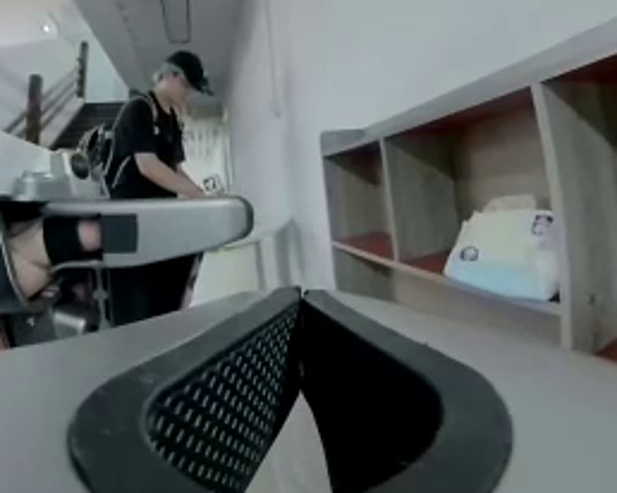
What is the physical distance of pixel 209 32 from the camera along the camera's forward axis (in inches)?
105.84

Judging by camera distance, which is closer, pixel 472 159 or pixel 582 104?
pixel 582 104

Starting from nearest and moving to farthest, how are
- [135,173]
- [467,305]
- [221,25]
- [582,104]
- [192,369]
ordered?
[192,369] → [582,104] → [467,305] → [135,173] → [221,25]

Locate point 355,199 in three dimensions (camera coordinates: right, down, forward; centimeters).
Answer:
(11.2, -10.8, 87.2)

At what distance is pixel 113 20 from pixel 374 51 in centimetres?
262.6

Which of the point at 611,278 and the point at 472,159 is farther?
the point at 472,159

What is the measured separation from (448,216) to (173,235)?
0.523 metres

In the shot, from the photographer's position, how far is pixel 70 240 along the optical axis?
168mm

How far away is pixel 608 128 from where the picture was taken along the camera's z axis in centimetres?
29.8

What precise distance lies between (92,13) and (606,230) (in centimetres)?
301.5

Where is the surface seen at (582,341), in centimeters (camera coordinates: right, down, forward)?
(25.0, 10.6, 31.3)

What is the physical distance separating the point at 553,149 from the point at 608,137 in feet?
0.317

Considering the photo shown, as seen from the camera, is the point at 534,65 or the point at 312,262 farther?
the point at 312,262

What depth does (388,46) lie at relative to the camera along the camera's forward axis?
70.0 cm

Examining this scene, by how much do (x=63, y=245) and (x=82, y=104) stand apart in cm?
553.7

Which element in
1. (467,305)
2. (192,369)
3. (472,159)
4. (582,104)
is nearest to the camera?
(192,369)

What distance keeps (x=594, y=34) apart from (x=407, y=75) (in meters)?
0.412

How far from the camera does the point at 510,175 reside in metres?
0.482

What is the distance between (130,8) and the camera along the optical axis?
221.0 centimetres

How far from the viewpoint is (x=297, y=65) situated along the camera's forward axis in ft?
4.328

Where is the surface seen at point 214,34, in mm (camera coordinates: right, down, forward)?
(-862, -1811, 2742)

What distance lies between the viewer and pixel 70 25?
3.663 meters

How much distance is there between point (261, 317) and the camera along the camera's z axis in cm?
11.0
